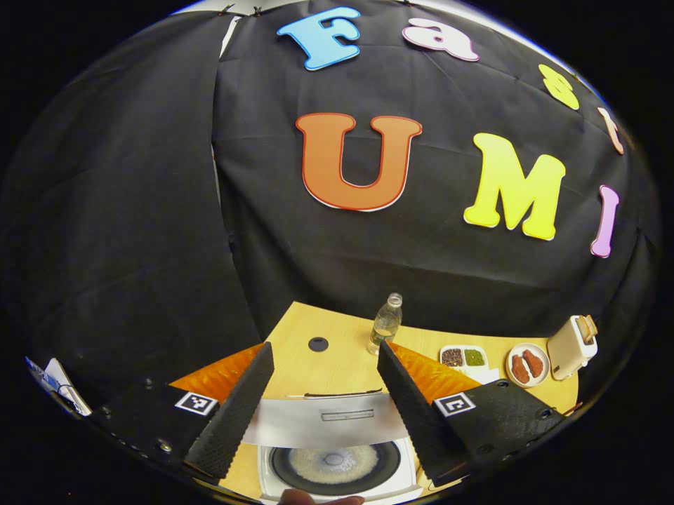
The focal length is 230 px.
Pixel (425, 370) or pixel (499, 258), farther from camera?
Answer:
Pixel (499, 258).
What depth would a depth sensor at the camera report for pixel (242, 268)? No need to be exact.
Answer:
About 78 centimetres.
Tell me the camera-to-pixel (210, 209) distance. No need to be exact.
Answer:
About 60 centimetres.
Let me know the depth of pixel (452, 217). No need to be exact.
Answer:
About 56 centimetres.
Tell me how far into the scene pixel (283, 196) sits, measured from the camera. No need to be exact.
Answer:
About 64 centimetres.
